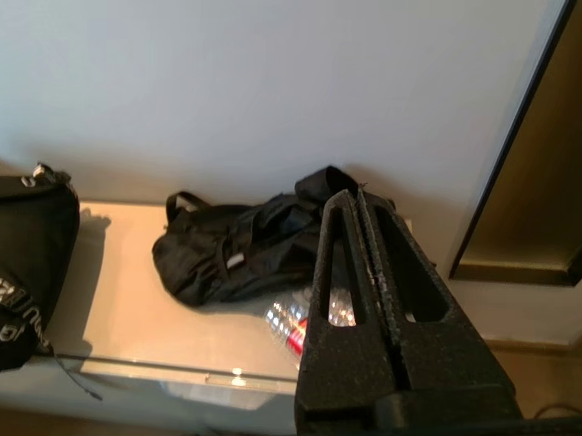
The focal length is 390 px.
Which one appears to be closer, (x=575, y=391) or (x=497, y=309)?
(x=497, y=309)

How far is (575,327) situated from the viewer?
3.801 feet

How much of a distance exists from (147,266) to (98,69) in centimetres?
37.2

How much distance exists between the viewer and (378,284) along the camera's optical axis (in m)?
0.09

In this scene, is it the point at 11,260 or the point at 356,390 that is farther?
the point at 11,260

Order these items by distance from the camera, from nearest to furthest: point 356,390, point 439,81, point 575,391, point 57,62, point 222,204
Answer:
point 356,390, point 439,81, point 57,62, point 222,204, point 575,391

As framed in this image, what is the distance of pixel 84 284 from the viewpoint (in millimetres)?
780

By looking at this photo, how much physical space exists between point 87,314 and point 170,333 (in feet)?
0.56

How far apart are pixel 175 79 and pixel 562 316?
1.21 metres

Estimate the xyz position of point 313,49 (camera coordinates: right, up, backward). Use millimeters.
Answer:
(32, 238, -553)

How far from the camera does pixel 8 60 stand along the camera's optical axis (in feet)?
2.13

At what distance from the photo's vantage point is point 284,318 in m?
0.63

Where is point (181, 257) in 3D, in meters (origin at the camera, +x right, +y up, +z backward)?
(-0.191, -0.070, -0.687)

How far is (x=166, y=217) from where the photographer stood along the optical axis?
865mm

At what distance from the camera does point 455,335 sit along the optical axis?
7.4 centimetres

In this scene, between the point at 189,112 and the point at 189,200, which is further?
the point at 189,200

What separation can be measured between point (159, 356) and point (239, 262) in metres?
0.22

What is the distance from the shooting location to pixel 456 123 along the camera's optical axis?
1.996 feet

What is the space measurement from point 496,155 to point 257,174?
43.5 cm

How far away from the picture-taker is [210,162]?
30.36 inches

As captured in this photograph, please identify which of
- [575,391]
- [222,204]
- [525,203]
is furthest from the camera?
[575,391]

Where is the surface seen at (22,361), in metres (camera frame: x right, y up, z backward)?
(-0.406, -0.217, -0.595)

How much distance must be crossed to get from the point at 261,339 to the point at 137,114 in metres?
0.46
